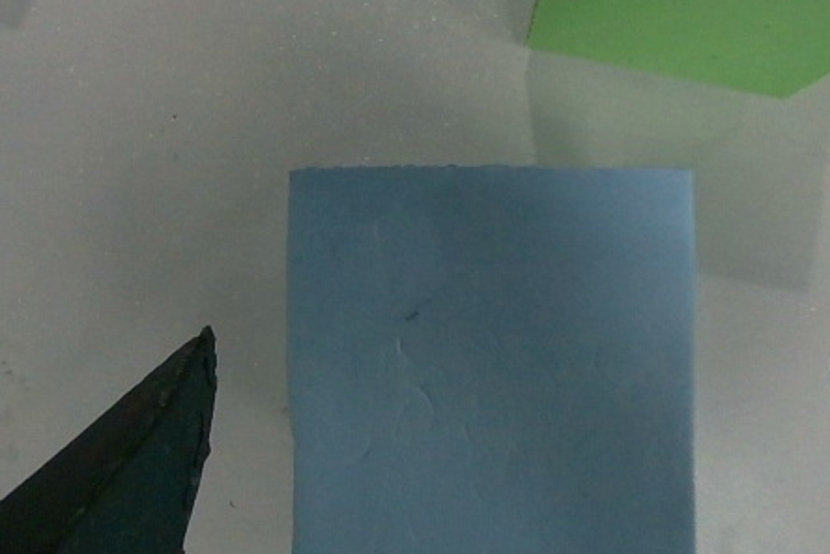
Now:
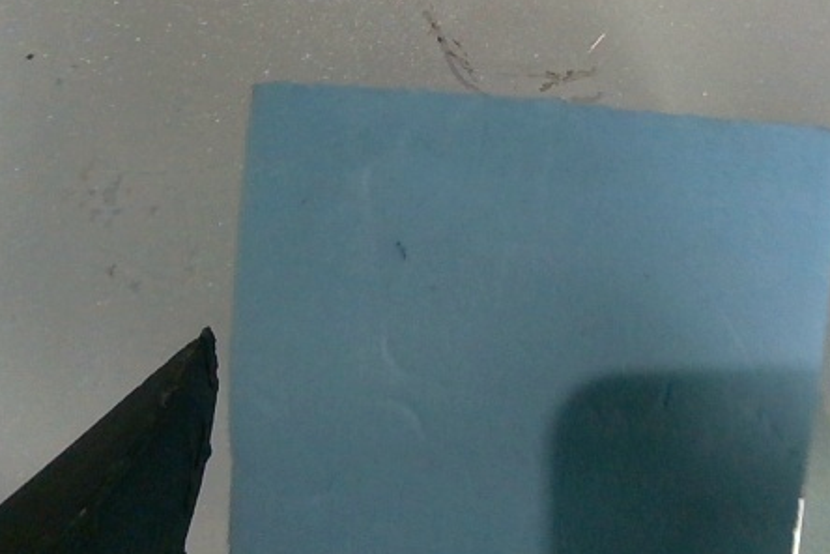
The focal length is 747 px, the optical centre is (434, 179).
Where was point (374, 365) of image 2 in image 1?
moved
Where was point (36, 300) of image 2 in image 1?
out of view
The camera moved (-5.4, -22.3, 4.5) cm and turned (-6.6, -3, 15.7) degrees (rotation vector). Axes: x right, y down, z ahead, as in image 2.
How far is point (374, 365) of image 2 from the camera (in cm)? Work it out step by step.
In image 1: it moved, so can't triangulate
Depth by eye ≈ 7.5 cm
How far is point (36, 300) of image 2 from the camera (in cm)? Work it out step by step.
In image 1: out of view, so can't triangulate
Depth by eye ≈ 14.9 cm
